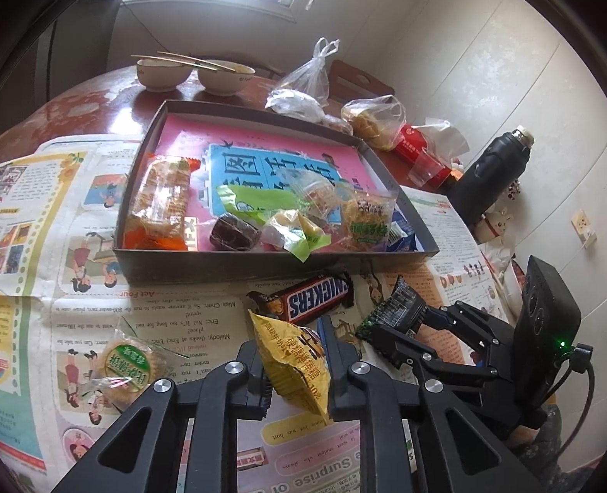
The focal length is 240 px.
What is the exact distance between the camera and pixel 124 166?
18.1 centimetres

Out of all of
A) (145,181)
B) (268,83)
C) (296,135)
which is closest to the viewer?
(145,181)

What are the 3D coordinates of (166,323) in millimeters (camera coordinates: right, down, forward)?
(-85, 46, 125)

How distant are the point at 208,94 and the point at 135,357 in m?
0.453

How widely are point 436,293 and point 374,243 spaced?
13.7cm

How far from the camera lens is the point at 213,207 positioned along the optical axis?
0.613 feet

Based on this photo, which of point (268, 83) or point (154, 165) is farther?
point (268, 83)

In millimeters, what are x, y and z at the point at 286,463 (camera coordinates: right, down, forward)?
(-10, 130, 99)

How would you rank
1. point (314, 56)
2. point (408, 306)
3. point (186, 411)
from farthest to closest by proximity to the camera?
point (314, 56), point (408, 306), point (186, 411)

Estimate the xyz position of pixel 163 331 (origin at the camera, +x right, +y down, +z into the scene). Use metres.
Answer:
(-0.086, 0.051, 0.121)

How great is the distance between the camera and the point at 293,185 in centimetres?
19.5

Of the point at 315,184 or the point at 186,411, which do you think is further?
the point at 315,184

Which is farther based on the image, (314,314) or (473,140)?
(473,140)

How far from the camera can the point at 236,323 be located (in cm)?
14.6

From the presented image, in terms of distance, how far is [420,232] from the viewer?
0.271 metres

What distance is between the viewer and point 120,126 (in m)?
0.214

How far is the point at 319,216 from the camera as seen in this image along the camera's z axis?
18.8 centimetres

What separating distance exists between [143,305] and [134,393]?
0.061 meters

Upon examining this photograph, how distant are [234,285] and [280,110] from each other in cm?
33.7

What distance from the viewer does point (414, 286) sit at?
0.254 meters

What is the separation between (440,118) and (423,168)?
0.743 m

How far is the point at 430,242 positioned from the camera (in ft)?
0.844

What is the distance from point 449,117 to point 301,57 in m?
0.825
